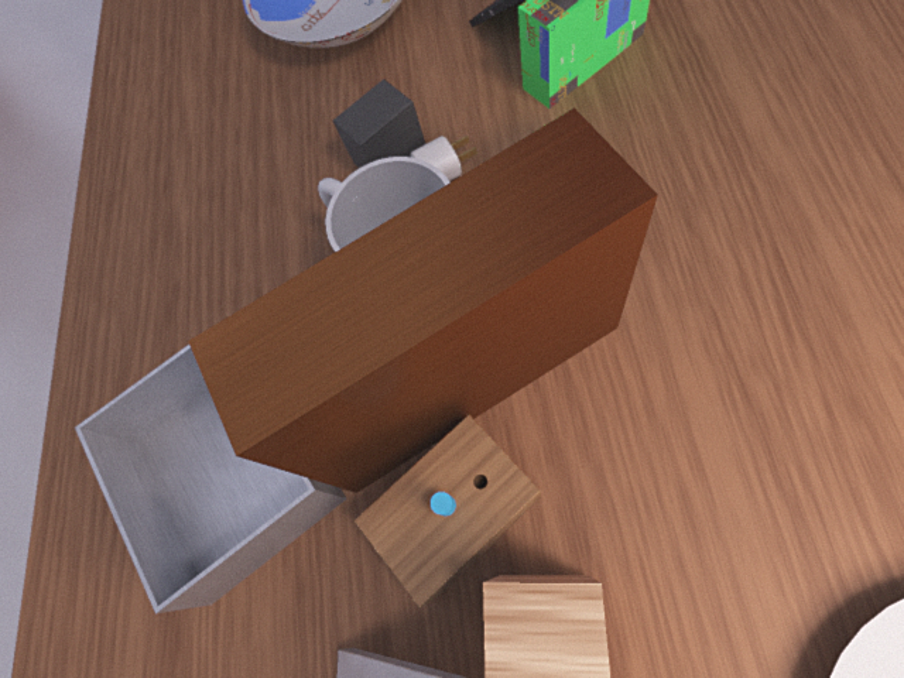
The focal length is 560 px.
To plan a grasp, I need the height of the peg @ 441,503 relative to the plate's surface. 14 millimetres.
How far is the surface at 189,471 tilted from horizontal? 0 deg.
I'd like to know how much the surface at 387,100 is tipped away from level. 0 deg.
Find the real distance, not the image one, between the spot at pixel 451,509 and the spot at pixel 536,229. 153 millimetres.
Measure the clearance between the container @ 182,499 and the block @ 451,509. 23 millimetres.
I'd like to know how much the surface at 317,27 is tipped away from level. 0 deg.
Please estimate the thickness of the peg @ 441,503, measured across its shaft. 11 millimetres.
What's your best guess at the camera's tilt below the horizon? 67 deg.
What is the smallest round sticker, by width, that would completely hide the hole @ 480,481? 8 millimetres.
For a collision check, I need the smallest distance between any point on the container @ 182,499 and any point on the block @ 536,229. 7 millimetres.
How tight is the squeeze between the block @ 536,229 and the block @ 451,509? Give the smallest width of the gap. 6 millimetres.
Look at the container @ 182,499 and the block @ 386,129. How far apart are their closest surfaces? 158 millimetres.
